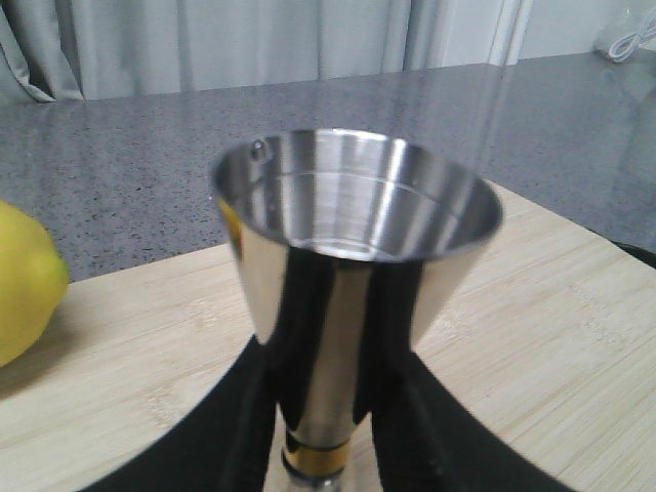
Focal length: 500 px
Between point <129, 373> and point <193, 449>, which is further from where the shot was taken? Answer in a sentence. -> Point <129, 373> is further.
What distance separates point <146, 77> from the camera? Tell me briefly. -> About 55 cm from the camera.
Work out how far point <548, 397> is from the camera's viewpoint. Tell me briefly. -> Roughly 20 cm.
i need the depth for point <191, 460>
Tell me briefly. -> Looks like 7 cm.
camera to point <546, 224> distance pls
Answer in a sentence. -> I'd estimate 33 cm.
